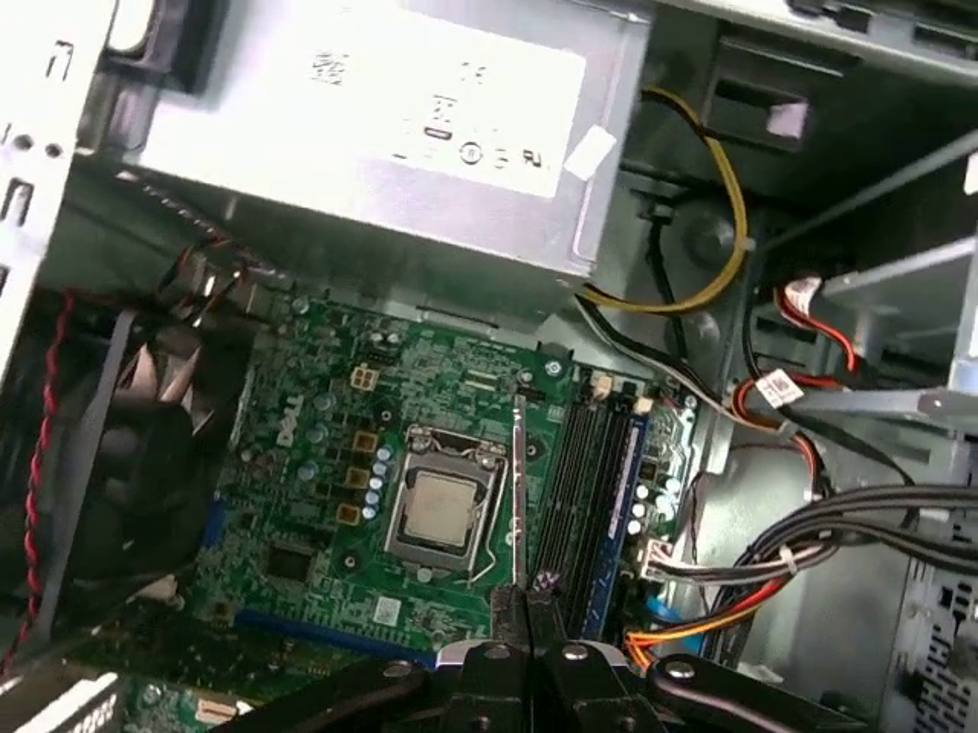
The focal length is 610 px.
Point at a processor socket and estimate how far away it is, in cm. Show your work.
Location: (453, 474)
Opposite edges: (433, 567), (460, 435)
Size in pixels = √((460 − 433)² + (567 − 435)²) = 135 px
Physical size ≈ 6.6 cm
Depth = focal length × physical size / size in pixels = 610 × 6.6 / 135 = 29.8 cm
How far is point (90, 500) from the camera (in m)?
0.164
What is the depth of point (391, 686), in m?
0.101
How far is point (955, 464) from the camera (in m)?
0.273
